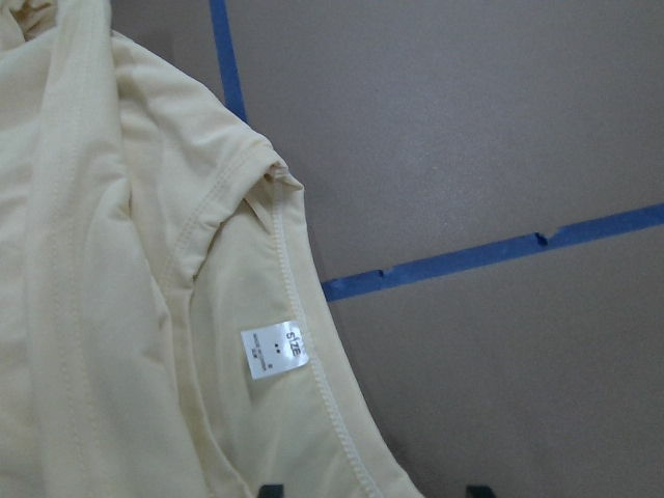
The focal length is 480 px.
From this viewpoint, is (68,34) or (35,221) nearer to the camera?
(35,221)

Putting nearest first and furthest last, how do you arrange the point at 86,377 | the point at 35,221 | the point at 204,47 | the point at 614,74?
the point at 86,377, the point at 35,221, the point at 614,74, the point at 204,47

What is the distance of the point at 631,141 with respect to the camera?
237 millimetres

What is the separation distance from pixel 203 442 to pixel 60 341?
75 millimetres

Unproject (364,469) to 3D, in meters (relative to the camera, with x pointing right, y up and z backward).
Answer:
(0.012, -0.082, -0.177)

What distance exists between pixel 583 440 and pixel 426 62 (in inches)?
7.87

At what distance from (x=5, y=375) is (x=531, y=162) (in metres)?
0.258

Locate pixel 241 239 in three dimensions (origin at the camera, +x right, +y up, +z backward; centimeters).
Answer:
(-4.2, 0.4, -21.7)

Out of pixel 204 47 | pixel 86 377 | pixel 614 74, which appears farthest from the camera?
pixel 204 47

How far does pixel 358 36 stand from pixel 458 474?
0.232 metres

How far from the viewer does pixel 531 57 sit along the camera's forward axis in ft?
0.861

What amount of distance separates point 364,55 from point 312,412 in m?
0.195

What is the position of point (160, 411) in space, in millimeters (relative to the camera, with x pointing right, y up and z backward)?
(-68, -64, -188)

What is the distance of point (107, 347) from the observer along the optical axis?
0.197 m

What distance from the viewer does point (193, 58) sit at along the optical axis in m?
0.282

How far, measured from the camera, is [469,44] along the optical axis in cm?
27.0

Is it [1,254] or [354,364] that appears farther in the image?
[1,254]

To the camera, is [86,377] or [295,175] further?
[295,175]

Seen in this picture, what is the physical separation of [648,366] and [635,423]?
2.4cm

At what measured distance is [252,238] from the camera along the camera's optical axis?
0.713 ft

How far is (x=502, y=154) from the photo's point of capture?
0.239 m

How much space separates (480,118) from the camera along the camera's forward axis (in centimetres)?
24.9

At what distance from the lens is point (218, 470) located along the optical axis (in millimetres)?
180
